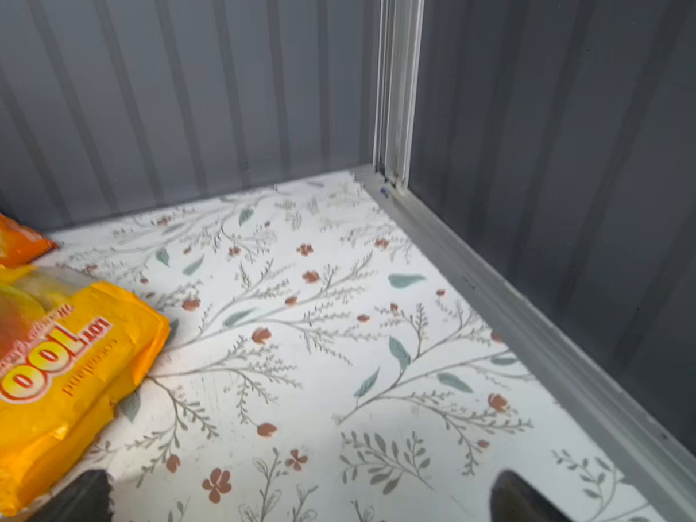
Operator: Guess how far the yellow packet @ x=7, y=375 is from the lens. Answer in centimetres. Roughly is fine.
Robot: 19cm
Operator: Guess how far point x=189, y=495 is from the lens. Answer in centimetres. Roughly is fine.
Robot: 20cm
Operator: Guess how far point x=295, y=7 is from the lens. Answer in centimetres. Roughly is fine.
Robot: 42cm
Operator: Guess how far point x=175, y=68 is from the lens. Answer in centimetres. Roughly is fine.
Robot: 41cm
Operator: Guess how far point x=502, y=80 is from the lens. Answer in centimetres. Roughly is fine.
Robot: 36cm
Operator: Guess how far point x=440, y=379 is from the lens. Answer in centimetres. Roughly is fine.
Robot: 26cm
